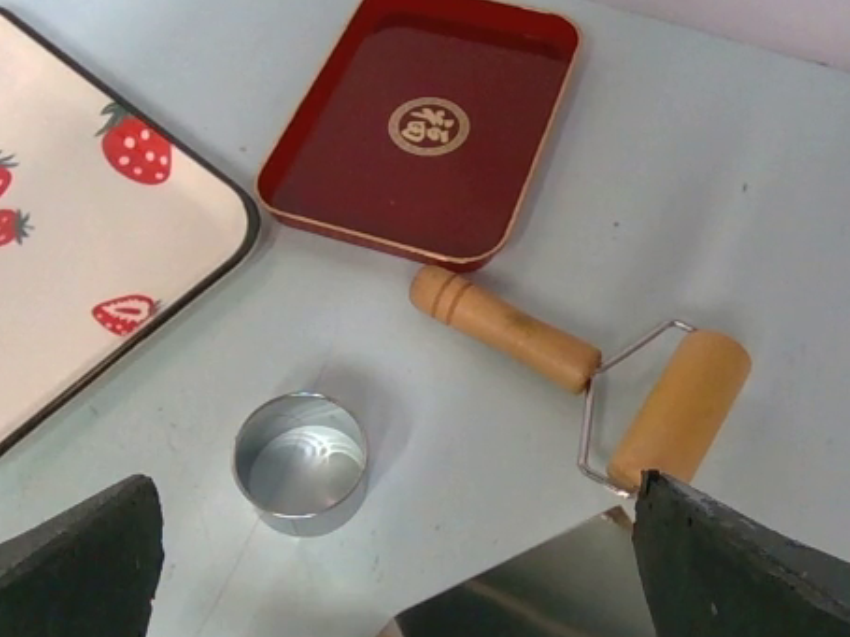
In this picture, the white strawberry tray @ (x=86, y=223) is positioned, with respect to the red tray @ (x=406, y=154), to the left.
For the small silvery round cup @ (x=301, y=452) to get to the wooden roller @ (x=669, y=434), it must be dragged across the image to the right.
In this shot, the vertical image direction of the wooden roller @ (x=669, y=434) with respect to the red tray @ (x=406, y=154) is down.
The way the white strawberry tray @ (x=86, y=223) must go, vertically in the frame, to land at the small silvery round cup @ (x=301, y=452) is down.
